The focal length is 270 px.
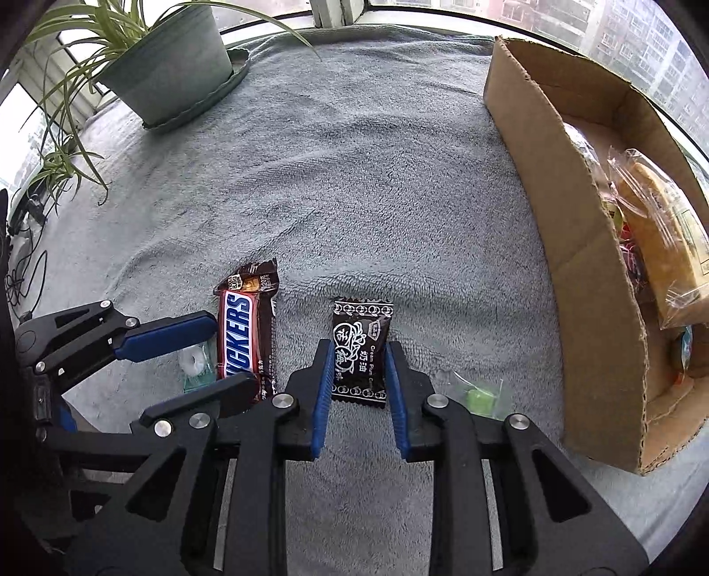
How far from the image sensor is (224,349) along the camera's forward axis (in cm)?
12.1

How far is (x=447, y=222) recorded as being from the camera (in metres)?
0.139

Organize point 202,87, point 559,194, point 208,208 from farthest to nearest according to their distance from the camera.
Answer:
point 202,87 > point 208,208 > point 559,194

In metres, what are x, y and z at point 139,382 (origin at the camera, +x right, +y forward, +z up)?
(-0.150, 0.135, -0.071)

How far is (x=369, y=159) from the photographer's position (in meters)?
0.157

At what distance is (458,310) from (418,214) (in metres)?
0.056

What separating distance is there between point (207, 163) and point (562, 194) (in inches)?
9.27

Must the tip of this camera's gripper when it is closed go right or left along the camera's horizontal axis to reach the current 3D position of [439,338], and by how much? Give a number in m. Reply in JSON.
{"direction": "right", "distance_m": 0.038}

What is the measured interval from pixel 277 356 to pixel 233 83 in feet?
0.867

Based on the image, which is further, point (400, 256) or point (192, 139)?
point (192, 139)

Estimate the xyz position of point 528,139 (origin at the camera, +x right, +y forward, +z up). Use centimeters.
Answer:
(9.6, 11.5, 7.8)

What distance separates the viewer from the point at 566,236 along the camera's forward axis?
99 mm

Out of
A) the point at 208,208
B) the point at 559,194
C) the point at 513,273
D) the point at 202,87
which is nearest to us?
the point at 559,194

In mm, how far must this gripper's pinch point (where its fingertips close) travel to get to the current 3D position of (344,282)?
36

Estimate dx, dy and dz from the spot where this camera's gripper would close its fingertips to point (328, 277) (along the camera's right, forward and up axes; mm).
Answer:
(-15, 9, 38)

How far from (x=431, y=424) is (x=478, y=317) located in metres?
0.070

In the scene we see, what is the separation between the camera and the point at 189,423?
0.060 metres

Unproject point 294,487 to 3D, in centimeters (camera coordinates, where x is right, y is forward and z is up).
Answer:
(-3.1, 10.8, -10.7)

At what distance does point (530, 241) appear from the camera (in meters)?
0.131

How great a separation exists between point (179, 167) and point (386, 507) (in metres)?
0.282

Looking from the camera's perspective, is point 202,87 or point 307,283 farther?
point 202,87

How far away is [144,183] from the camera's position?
190 millimetres

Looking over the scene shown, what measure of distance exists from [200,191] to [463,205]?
0.588 ft

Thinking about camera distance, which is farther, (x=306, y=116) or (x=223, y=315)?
(x=306, y=116)

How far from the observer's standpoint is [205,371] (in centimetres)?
12.9

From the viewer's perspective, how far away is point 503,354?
11.6 cm

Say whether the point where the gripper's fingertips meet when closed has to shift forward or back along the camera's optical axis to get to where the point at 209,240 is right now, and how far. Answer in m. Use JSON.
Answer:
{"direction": "forward", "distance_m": 0.026}
